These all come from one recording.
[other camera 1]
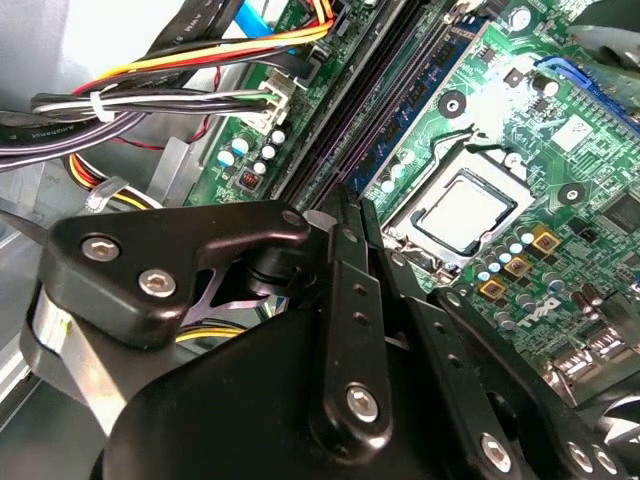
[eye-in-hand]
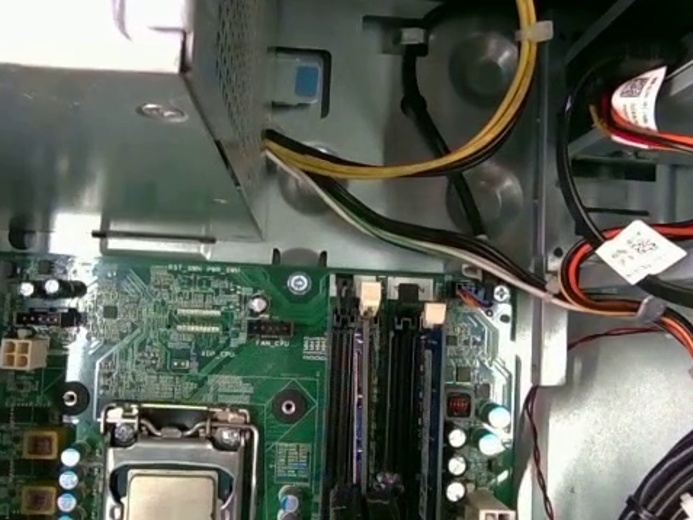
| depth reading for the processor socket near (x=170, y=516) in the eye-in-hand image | 186 millimetres |
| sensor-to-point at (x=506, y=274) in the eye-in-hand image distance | 200 millimetres |
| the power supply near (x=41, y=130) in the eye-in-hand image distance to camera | 85 millimetres |
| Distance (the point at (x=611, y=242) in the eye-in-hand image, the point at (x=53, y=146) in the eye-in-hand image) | 126 millimetres |
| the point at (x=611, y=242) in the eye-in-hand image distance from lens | 145 millimetres |
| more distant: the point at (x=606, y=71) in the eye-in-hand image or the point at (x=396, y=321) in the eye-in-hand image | the point at (x=396, y=321) in the eye-in-hand image |
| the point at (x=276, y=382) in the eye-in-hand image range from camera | 200 millimetres |
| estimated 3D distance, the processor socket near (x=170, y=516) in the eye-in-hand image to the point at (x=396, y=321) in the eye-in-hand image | 100 millimetres |
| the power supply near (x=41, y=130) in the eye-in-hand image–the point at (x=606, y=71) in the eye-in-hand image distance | 149 millimetres |
